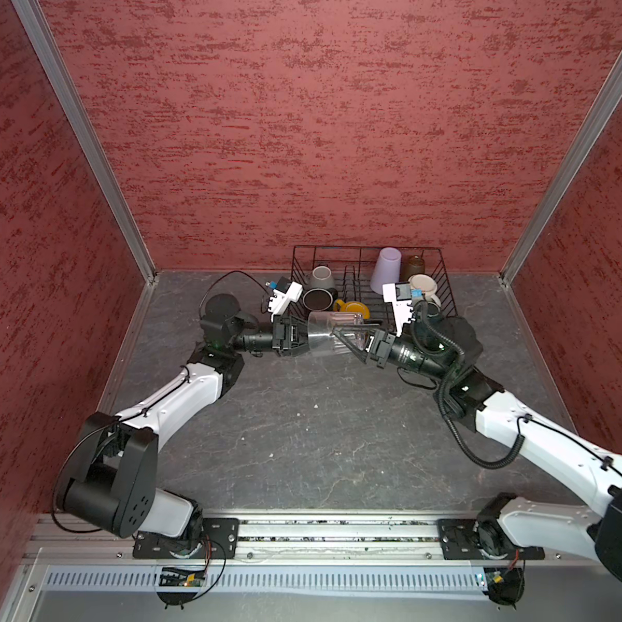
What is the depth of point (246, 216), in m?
1.10
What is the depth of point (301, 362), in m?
1.02
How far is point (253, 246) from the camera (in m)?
1.19
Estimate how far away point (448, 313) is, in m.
1.03
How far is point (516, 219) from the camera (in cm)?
112.0
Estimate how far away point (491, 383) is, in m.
0.59
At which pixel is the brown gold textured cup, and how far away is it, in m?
(415, 264), 1.129 m
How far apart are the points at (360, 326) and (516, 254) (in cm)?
83.0
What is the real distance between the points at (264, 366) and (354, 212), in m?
0.51
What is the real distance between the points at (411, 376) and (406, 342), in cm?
41.2
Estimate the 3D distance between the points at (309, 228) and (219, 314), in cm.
58.9
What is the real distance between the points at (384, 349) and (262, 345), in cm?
22.0
